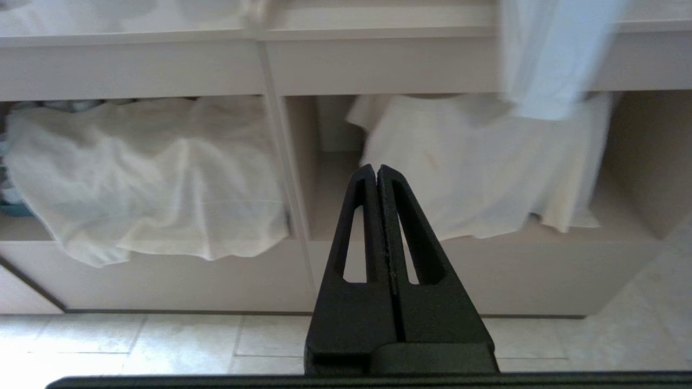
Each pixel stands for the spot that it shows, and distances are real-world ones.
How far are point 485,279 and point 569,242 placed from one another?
22.5cm

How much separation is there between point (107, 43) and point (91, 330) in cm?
103.0

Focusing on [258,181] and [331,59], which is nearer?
[331,59]

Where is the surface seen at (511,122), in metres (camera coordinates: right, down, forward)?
(0.326, -0.145, 0.697)

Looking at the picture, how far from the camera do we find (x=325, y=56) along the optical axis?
515 millimetres

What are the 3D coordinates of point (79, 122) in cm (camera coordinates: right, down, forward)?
(-68.4, -18.3, 88.3)

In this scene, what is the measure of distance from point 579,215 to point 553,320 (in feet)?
1.41

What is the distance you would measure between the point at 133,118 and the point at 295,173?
1.568 ft

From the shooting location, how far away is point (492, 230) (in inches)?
32.69

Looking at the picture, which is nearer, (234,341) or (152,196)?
(152,196)

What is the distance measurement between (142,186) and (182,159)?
0.14 m

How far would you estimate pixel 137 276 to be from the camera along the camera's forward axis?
3.228 ft

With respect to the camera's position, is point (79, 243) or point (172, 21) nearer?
point (172, 21)

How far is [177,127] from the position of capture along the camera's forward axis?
32.48 inches

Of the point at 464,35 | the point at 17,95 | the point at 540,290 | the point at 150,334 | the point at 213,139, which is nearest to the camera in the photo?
the point at 464,35

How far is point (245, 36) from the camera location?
0.50 meters

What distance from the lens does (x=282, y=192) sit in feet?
2.73

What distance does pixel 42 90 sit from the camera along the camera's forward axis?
0.57 meters

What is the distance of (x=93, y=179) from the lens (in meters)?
0.84

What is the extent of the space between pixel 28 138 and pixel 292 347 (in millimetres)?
895

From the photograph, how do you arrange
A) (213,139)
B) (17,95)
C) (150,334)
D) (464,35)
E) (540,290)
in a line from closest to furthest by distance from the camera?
1. (464,35)
2. (17,95)
3. (213,139)
4. (540,290)
5. (150,334)

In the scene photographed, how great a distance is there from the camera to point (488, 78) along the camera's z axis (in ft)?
1.74

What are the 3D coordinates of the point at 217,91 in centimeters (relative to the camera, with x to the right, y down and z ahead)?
(-21.3, -16.9, 56.8)
